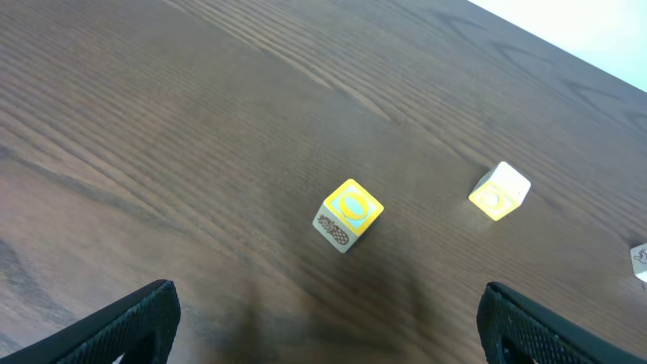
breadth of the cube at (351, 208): 1.5 inches
